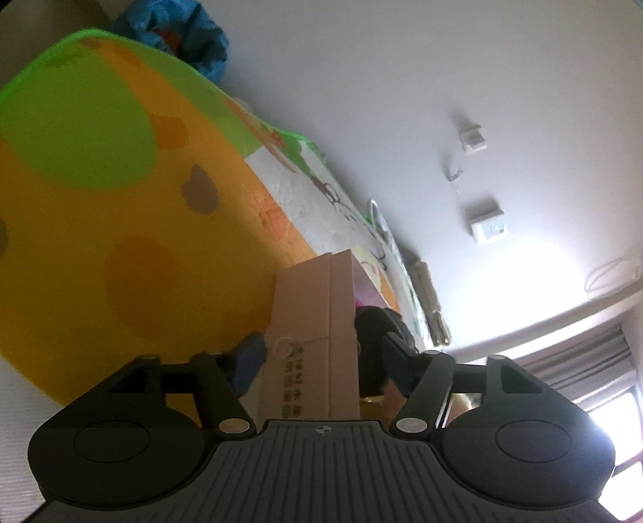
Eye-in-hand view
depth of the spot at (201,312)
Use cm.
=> 14.5
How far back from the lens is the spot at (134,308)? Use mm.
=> 110
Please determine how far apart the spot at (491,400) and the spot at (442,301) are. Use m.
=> 1.520
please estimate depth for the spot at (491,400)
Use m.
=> 0.066
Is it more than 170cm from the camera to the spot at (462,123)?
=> no
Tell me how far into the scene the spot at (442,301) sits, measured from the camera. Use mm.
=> 1464
